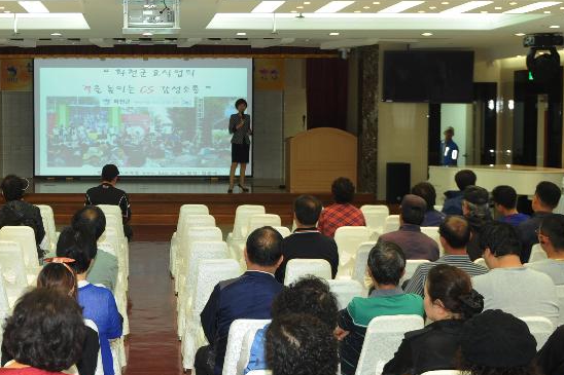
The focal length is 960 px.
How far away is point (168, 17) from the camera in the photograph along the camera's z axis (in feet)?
35.7

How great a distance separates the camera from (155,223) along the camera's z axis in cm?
1598

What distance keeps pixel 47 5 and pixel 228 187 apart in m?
7.40

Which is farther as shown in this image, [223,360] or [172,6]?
[172,6]

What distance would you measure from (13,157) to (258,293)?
1656cm

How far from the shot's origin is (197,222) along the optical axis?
29.9 ft

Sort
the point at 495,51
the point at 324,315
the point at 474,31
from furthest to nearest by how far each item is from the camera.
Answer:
1. the point at 495,51
2. the point at 474,31
3. the point at 324,315

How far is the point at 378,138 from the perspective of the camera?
59.2 ft

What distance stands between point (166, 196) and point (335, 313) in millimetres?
12938

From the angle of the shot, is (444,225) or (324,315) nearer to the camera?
(324,315)

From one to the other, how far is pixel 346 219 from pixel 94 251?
12.6ft

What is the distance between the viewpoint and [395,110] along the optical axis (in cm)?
1816

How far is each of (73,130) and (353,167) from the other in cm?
557

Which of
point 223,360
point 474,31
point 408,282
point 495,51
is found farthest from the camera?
point 495,51

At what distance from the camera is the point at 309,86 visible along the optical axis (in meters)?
19.7

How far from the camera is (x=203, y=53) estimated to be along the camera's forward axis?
18123 millimetres

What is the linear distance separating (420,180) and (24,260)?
11910mm

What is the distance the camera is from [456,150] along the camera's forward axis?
18869 mm

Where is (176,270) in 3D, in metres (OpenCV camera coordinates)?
(-1.11, 0.88, 10.15)

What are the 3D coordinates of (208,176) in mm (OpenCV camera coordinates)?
(-1486, -229, 19398)

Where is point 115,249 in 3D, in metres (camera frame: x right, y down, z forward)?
(-1.38, 0.51, 7.95)

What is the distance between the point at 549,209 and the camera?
8137 mm

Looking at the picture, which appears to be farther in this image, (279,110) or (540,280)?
(279,110)
